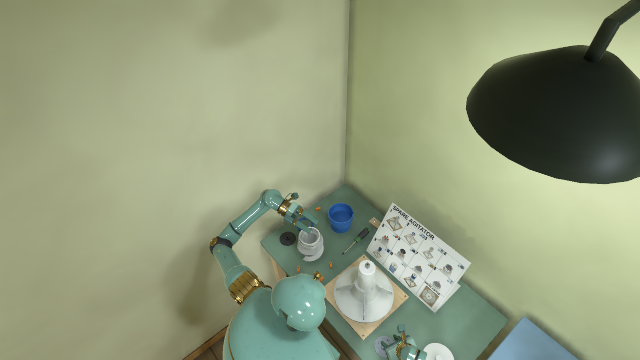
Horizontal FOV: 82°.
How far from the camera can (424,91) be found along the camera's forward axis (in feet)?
4.414

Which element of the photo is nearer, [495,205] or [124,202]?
[124,202]

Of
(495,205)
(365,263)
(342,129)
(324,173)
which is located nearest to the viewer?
(495,205)

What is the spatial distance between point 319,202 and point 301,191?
16.3cm

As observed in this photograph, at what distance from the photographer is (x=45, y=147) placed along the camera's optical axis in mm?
994

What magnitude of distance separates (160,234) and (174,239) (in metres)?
0.080

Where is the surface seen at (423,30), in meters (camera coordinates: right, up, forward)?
(0.340, 0.491, 1.215)

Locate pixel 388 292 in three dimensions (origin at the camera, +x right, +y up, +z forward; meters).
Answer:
(0.306, -0.503, 1.652)

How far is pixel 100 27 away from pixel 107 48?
54 mm

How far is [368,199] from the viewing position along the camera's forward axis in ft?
6.784

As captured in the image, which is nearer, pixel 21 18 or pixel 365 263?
pixel 21 18

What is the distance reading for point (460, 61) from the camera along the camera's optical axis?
1.166m

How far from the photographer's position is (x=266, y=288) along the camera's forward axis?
124.7 cm

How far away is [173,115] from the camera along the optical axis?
119.2cm

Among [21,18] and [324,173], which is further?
[324,173]

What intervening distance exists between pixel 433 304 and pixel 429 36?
1.105m

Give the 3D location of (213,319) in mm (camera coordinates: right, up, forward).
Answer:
(-605, -792, 2100)

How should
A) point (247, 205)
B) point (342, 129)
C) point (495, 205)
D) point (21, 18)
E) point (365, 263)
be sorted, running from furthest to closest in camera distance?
point (342, 129), point (247, 205), point (365, 263), point (495, 205), point (21, 18)

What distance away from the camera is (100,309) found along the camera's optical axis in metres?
1.472

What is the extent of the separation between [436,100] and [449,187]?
377 millimetres

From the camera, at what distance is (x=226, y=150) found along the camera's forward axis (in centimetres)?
143.0

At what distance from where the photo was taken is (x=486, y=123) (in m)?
0.432

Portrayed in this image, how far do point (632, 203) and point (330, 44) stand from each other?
1.105 meters
